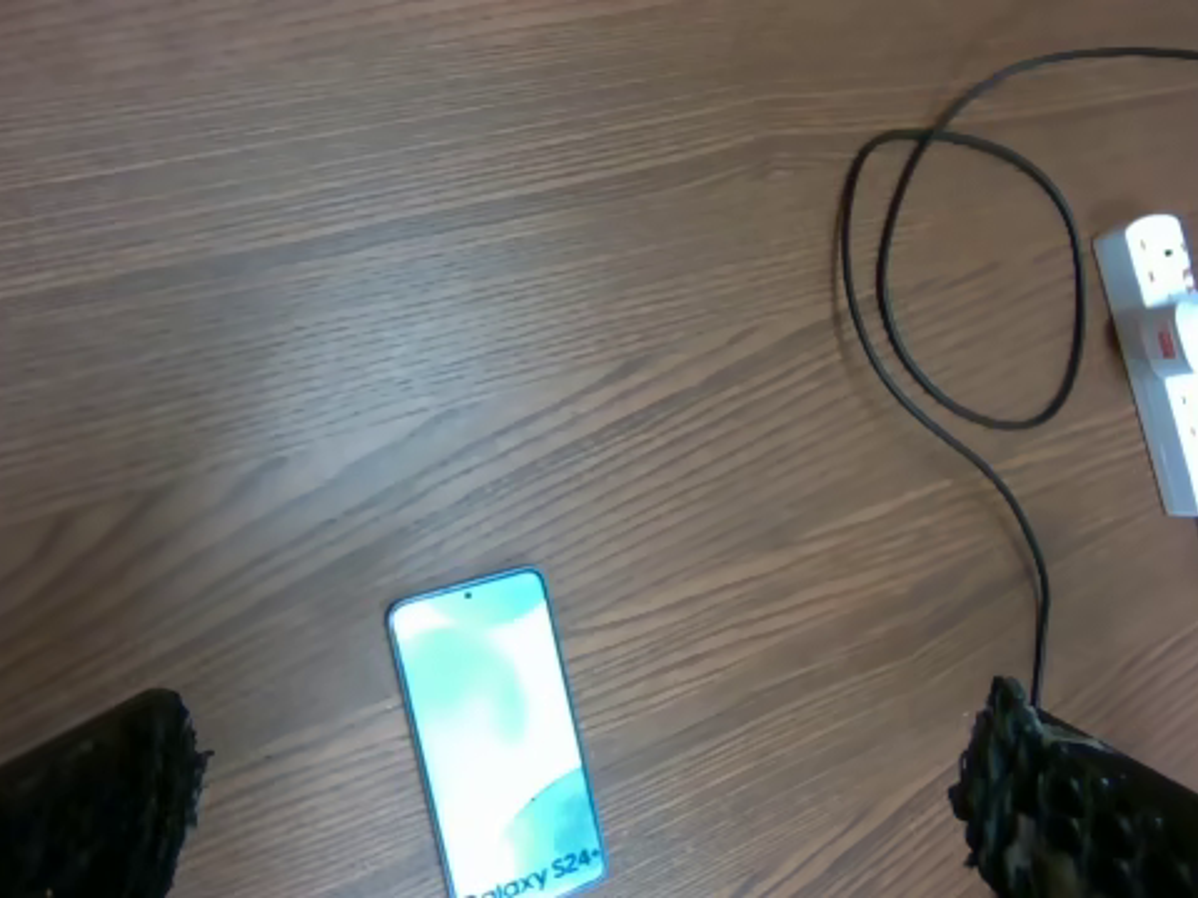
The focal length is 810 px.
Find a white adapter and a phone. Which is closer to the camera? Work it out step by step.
White adapter: at (1179, 335), depth ≈ 50.5 cm
Phone: at (480, 664), depth ≈ 37.8 cm
Comparison: 37.8 < 50.5
Closer to the camera: phone
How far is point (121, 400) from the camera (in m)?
0.337
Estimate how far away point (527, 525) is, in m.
0.398
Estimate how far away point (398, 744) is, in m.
0.371
